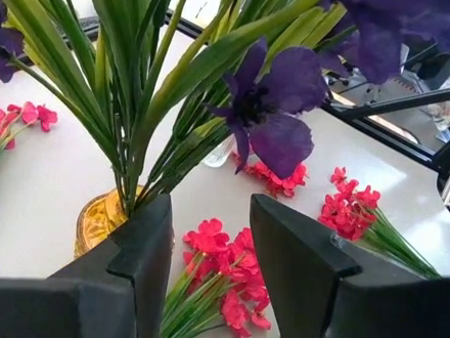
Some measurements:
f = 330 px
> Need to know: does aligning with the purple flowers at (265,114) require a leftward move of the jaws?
no
